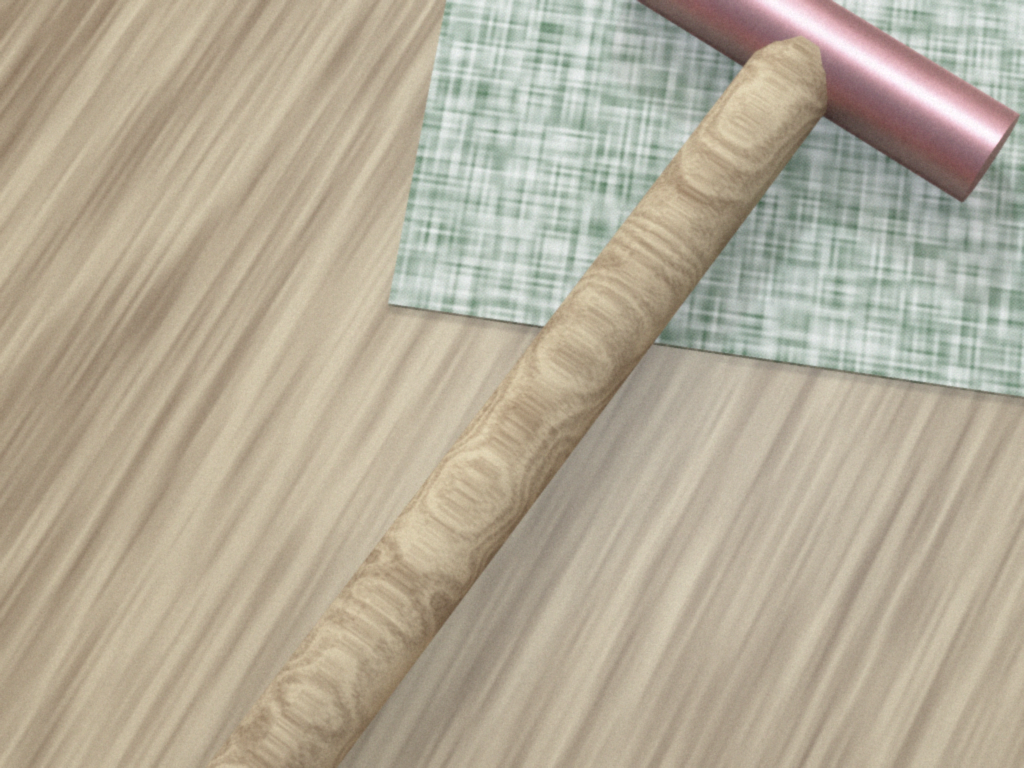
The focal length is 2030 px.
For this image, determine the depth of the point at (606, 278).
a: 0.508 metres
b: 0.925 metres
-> a
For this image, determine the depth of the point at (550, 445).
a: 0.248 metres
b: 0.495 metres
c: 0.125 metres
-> b
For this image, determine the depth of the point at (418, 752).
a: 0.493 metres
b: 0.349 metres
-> a
